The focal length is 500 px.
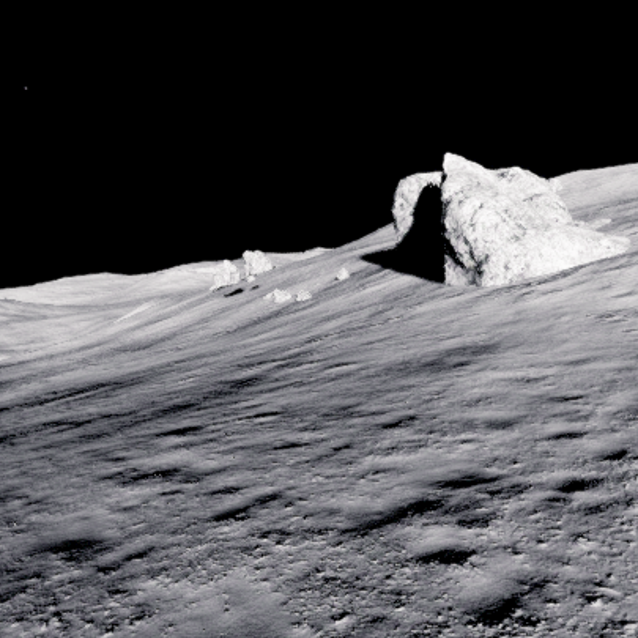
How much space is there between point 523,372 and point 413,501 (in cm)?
672

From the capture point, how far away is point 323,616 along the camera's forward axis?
467 cm

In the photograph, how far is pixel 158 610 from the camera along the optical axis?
5163 mm

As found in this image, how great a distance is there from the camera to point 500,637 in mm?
4049

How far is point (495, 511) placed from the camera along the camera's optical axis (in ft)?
20.5

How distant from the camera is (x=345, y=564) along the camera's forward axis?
552 cm

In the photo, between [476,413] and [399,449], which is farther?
[476,413]

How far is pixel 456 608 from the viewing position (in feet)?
14.8

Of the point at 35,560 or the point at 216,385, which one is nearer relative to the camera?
the point at 35,560

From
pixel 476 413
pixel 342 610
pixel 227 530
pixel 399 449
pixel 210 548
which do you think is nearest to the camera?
pixel 342 610

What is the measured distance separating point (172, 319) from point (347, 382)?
5917 centimetres

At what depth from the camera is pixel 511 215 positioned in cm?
2688

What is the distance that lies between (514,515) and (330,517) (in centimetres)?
240

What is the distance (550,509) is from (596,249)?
22.2 m

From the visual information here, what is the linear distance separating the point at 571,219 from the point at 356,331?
1908 centimetres

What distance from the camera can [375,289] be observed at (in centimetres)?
3736

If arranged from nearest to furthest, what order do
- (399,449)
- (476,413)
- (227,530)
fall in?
(227,530) → (399,449) → (476,413)

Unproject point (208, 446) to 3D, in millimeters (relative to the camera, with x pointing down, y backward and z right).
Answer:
(2873, -11058, -2434)

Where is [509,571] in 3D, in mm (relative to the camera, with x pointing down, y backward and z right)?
(2622, -4968, 1978)

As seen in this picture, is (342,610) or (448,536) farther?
(448,536)

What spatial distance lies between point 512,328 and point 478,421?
27.7ft

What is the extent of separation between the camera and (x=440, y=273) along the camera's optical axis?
111 ft

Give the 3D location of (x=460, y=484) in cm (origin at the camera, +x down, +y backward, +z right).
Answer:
(244, -714, 208)
